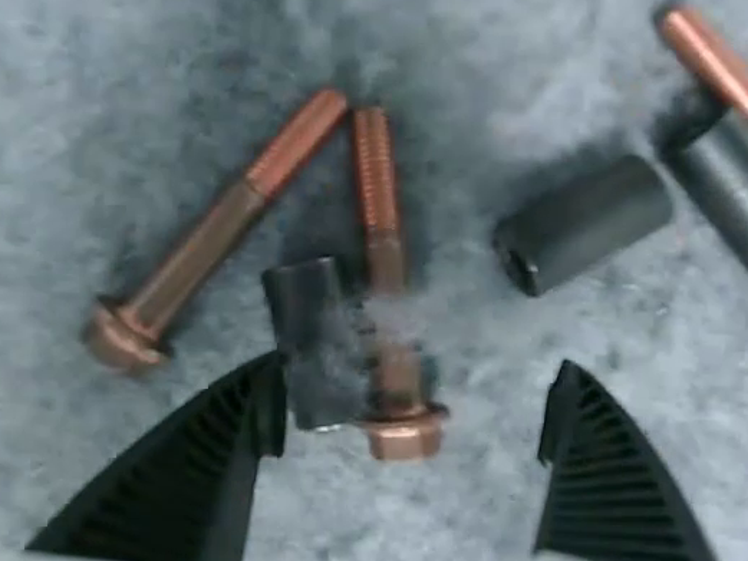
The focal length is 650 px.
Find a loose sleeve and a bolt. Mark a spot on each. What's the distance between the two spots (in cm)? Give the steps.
Loose sleeve: pixel (582, 224), depth ≈ 13.7 cm
Bolt: pixel (376, 214), depth ≈ 14.1 cm
Difference in the image plane ≈ 4.3 cm
Depth difference = 14.1 - 13.7 = 0.4 cm
Straight-line distance = √(difference in the image plane² + depth difference²) = √(4.3² + 0.4²) = 4.3 cm
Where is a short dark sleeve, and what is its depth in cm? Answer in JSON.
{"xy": [312, 339], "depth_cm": 13.5}
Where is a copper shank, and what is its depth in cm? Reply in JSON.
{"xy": [704, 50], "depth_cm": 14.5}
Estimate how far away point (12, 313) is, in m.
0.143
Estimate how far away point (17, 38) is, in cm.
14.5
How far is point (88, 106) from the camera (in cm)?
14.5
